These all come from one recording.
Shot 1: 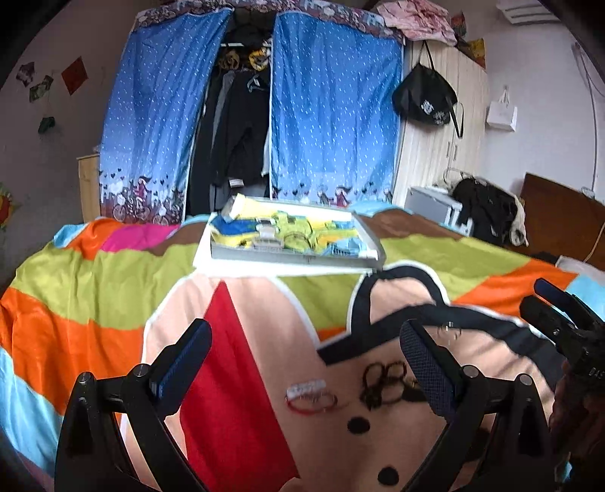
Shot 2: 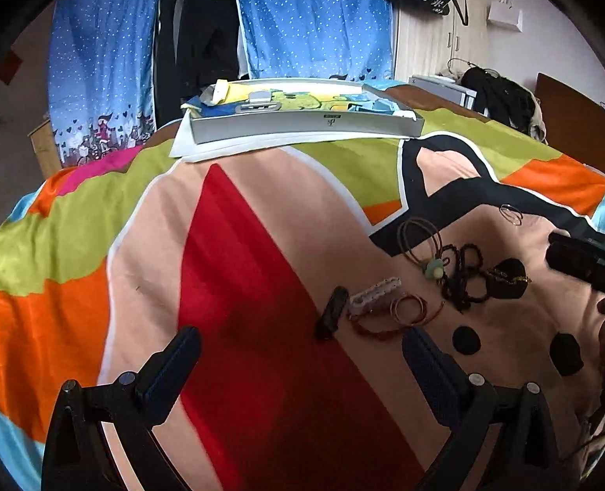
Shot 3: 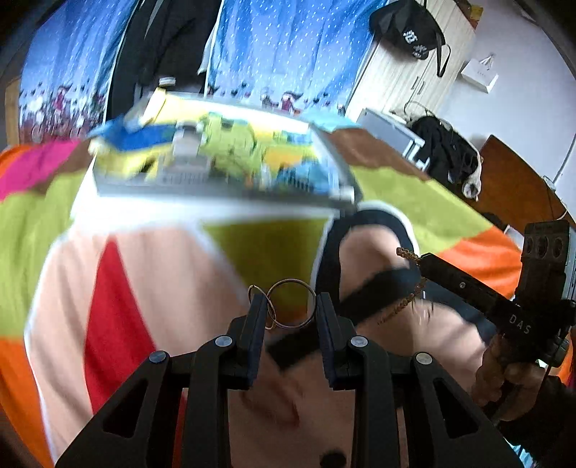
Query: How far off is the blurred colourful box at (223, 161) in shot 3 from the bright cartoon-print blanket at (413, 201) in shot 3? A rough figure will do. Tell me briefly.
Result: Roughly 38cm in a straight line.
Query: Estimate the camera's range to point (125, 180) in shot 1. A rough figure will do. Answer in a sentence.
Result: I'd say 93cm.
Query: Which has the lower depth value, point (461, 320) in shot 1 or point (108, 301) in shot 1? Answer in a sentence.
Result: Point (108, 301) in shot 1 sits closer.
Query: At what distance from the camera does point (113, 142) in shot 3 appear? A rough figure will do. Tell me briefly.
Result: 18cm.
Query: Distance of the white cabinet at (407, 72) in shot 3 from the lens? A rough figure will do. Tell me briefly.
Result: 79cm.
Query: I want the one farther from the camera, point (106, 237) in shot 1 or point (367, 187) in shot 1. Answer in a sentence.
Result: That would be point (367, 187) in shot 1.
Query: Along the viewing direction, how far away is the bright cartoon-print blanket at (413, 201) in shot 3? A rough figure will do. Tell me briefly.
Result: Close to 41cm.
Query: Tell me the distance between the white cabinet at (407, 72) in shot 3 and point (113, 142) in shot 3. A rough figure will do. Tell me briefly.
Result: Straight line: 131cm.
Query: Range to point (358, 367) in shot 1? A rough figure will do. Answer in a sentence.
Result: That's 32cm.
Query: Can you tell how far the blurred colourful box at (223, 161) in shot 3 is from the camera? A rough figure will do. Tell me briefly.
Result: Somewhere near 28cm.
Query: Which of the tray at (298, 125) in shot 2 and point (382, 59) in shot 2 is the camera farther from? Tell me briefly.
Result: Probably point (382, 59) in shot 2.
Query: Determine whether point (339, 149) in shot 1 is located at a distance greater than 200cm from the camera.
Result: No.
